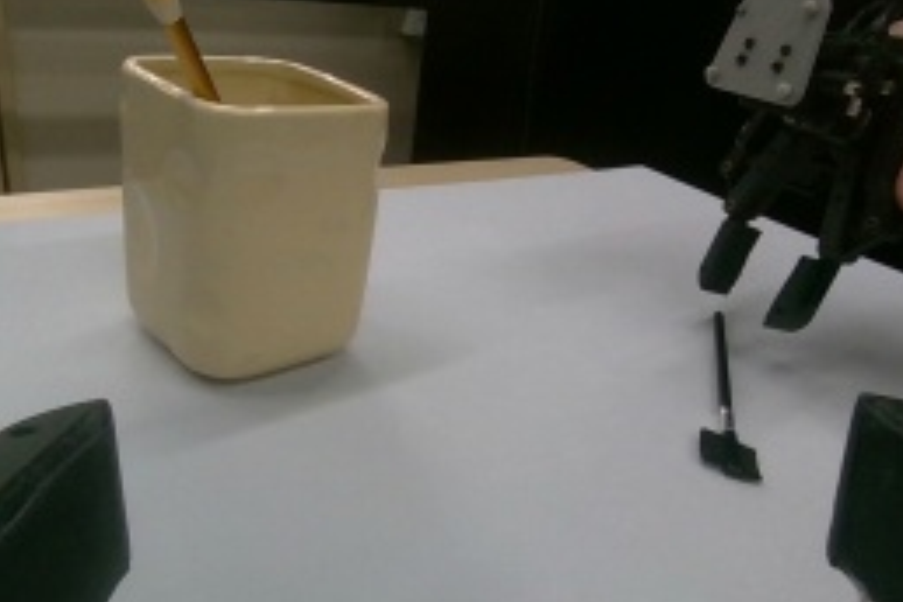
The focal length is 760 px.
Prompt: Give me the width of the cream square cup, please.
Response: 3.9in

